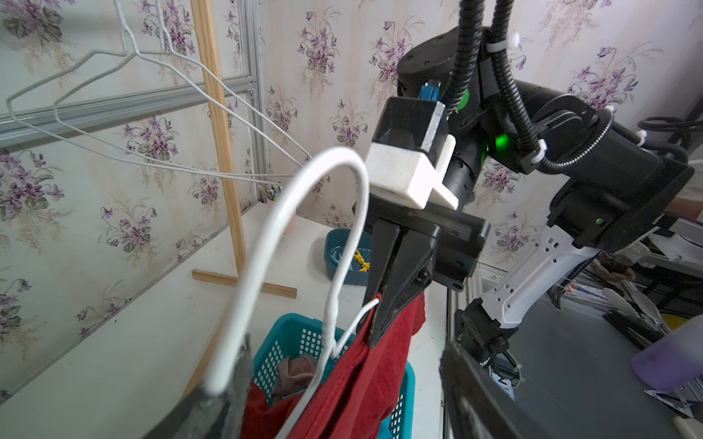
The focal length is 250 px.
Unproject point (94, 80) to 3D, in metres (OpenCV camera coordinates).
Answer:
(-0.450, -0.227, 0.438)

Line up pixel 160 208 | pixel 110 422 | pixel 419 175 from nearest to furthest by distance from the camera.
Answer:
pixel 419 175 → pixel 110 422 → pixel 160 208

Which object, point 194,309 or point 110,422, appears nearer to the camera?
point 110,422

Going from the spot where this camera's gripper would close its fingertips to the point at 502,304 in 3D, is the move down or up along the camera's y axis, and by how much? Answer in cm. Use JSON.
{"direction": "down", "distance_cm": 10.0}

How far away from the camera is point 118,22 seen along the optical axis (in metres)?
0.45

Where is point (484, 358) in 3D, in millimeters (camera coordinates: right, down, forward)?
(287, 277, 514)

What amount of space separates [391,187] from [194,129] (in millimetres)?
700

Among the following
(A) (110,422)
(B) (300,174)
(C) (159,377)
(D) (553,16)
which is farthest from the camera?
(D) (553,16)

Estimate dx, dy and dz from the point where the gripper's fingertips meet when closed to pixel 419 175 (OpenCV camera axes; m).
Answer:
(0.037, -0.071, 0.033)

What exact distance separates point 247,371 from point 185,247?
2.497 feet

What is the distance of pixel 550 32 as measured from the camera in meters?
0.51

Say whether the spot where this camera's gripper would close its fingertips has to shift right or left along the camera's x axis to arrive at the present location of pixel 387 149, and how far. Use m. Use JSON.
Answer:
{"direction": "right", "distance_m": 0.023}

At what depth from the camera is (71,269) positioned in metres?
0.47

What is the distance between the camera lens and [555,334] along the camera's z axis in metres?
0.63

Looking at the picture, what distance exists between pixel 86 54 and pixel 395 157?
0.60 meters

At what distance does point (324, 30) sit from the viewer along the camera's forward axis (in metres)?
0.65

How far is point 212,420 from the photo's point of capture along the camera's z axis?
0.225 feet

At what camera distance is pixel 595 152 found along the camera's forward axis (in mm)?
232

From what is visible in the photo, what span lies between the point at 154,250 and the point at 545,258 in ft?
2.77

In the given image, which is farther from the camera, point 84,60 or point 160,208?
point 160,208

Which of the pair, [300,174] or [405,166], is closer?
[300,174]

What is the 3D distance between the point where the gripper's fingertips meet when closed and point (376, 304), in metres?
0.08

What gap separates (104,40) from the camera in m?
0.44

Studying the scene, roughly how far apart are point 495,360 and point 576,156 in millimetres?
488

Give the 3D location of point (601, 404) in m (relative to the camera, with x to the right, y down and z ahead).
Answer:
(0.533, 0.369, 0.515)

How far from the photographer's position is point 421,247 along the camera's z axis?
0.17 meters

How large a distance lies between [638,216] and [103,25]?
865mm
